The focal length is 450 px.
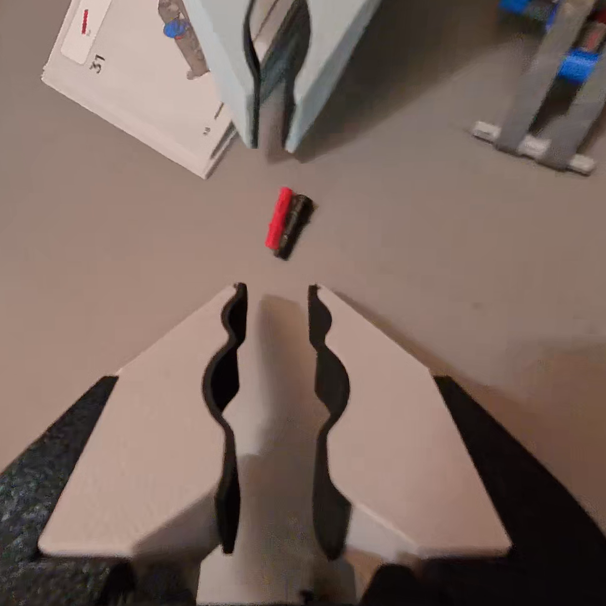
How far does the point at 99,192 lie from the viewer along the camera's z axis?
19.1cm

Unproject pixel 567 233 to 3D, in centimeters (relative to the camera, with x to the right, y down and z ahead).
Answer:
(8.7, -2.2, 15.5)

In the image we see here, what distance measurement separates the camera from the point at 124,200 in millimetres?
188

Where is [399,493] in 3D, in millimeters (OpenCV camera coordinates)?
(15, 31, 70)

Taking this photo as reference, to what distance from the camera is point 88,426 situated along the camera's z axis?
0.080m

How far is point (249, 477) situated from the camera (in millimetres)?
150

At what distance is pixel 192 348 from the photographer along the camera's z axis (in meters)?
0.103

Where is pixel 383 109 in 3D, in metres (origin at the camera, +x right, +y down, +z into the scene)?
(0.030, -0.073, 0.179)

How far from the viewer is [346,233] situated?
0.168 meters

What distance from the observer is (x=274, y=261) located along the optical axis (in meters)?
0.170

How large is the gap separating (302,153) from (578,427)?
0.134m

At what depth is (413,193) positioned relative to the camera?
168mm

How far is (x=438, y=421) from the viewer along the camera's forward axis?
8.5cm
